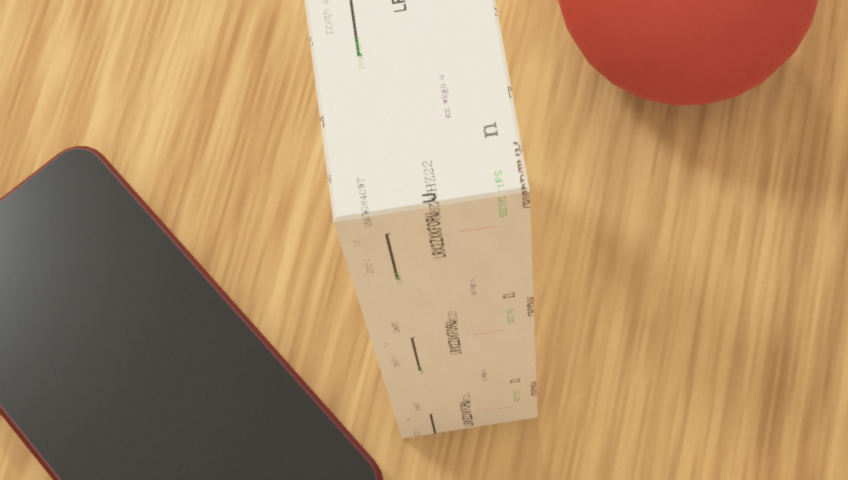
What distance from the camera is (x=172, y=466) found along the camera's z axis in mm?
509

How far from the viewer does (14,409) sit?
1.704 ft

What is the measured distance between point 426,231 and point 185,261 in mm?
183

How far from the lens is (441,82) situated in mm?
365

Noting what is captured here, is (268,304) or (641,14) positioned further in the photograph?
(268,304)

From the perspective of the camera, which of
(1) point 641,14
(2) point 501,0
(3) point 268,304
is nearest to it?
(1) point 641,14

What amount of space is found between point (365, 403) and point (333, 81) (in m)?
0.17

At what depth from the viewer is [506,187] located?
13.97 inches

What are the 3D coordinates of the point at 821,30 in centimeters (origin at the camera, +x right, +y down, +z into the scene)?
(13.0, -6.9, 55.7)

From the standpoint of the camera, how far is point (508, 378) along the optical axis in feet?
1.55

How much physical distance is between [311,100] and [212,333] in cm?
8.8

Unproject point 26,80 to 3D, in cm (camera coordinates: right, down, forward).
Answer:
(-13.4, -5.4, 57.1)

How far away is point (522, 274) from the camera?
40.0 cm

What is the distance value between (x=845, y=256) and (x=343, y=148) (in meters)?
0.22

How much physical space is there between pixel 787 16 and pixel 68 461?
25.2 centimetres

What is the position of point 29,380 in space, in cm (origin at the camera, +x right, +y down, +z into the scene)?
(-12.1, 4.3, 52.3)

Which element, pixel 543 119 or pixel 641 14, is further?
pixel 543 119

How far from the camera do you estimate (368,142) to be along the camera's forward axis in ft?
1.18

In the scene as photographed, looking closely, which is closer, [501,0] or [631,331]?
[631,331]

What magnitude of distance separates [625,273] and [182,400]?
0.14 metres

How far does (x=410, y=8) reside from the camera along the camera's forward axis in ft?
1.22

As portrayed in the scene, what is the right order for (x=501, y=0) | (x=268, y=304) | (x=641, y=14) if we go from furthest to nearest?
(x=501, y=0) > (x=268, y=304) > (x=641, y=14)

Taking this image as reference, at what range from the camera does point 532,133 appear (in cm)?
55.1
